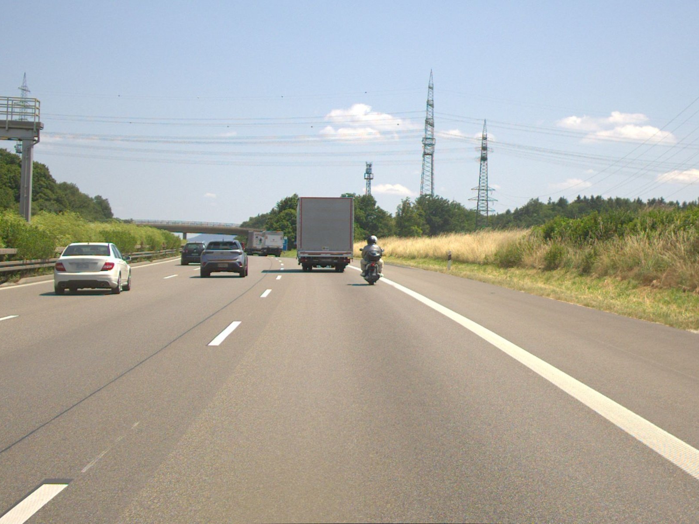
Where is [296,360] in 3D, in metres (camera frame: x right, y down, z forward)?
(-0.65, 1.20, 18.40)

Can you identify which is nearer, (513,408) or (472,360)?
(513,408)

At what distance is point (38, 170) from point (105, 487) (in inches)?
2162

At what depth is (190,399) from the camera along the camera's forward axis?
13948 mm

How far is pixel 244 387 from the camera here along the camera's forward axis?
590 inches

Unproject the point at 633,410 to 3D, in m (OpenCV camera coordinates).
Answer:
(2.52, 1.31, 13.23)

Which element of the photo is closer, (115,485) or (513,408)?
(115,485)

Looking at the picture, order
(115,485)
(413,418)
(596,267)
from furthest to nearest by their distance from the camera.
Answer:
(596,267) → (413,418) → (115,485)

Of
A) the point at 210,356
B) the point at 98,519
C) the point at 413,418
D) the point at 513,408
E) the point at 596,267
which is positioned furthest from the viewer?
the point at 596,267

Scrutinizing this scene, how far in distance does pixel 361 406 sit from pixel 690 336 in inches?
440

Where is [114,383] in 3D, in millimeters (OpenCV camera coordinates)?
(-2405, 1239, 15394)

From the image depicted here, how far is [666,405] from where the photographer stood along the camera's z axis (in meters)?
13.7

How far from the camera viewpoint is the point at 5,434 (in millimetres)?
11549

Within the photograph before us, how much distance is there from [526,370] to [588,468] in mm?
7179

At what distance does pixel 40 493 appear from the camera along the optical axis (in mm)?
8829

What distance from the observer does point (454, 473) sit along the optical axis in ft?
31.8

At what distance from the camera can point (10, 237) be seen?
5103cm

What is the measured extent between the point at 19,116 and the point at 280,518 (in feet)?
185

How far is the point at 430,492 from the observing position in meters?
9.04

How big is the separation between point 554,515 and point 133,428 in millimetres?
4579

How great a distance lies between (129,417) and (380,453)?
117 inches

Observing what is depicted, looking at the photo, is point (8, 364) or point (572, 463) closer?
point (572, 463)

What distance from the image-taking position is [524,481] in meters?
9.31
